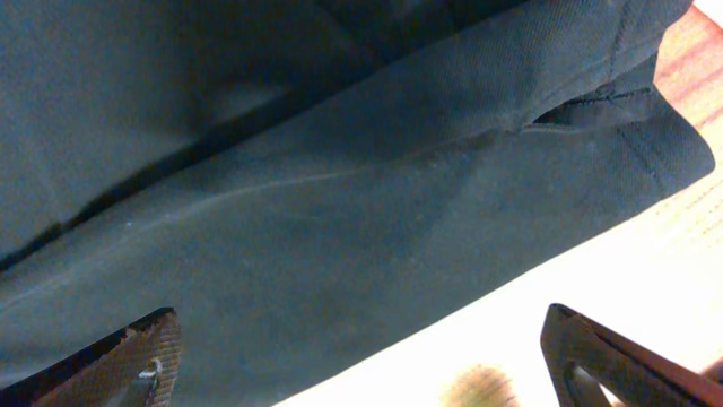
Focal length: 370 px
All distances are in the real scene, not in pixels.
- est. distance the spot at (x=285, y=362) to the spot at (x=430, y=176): 122 millimeters
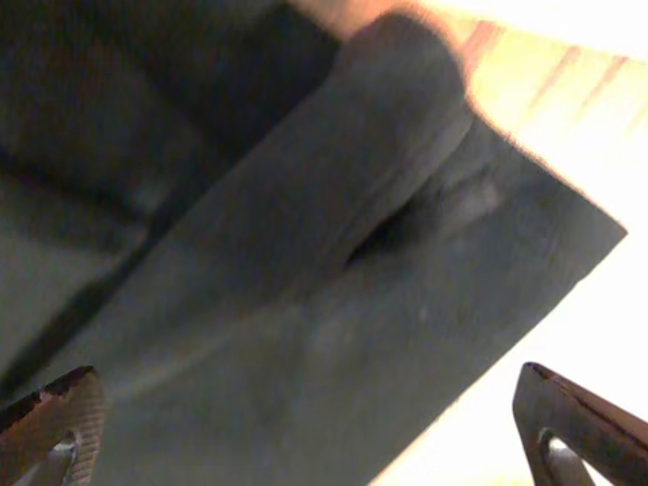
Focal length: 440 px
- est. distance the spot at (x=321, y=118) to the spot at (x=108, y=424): 134 millimeters
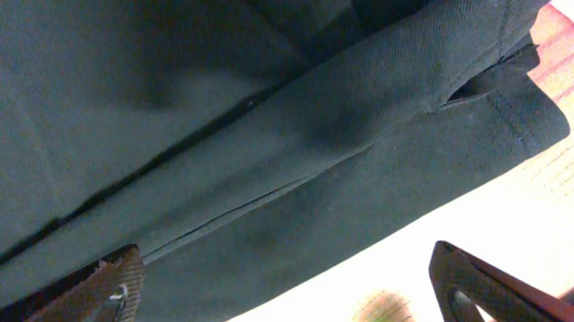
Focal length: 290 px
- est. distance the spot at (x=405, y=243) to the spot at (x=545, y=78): 110 millimeters
